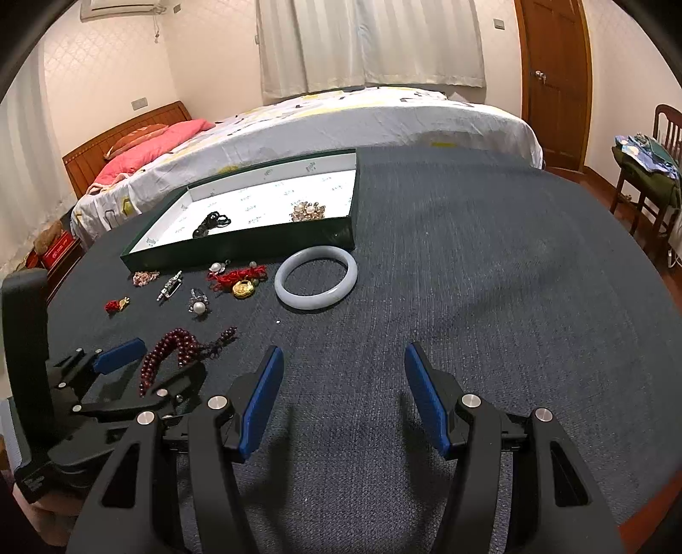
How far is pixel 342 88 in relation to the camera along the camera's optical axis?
4.841 ft

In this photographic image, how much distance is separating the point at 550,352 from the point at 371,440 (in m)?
0.13

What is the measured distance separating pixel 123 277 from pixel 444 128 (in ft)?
2.29

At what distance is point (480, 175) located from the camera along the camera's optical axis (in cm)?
31.7

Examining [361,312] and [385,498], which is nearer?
[385,498]

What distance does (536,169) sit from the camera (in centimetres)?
32.5

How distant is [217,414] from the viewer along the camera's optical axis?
0.07 m

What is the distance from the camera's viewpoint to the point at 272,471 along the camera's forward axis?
0.11 metres

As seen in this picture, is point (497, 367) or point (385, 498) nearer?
point (385, 498)

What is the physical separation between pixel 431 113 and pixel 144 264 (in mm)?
631

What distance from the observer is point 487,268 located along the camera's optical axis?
0.19 m

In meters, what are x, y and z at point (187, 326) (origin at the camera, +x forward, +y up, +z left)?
(0.200, -0.036, 0.138)

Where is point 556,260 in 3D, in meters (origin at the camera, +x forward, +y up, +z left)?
(0.183, 0.023, -0.198)

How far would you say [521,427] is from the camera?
0.06 m

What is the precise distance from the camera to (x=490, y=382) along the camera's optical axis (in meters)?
0.13

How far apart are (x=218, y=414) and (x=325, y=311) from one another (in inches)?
5.00

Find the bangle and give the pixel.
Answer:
[316,284]

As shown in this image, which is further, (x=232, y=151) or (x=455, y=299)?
(x=232, y=151)
